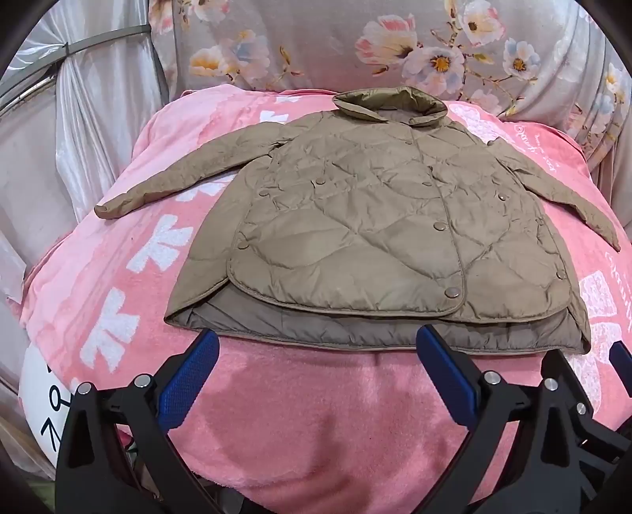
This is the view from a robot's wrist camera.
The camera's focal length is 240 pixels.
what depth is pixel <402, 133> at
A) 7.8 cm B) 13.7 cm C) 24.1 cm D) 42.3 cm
D
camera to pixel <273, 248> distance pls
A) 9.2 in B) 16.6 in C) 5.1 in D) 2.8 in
A
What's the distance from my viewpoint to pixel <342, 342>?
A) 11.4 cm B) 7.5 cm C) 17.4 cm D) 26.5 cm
C
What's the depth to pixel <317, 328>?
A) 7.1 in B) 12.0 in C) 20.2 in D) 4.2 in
A
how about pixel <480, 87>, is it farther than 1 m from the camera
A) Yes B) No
B
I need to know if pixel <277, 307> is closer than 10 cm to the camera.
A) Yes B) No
B
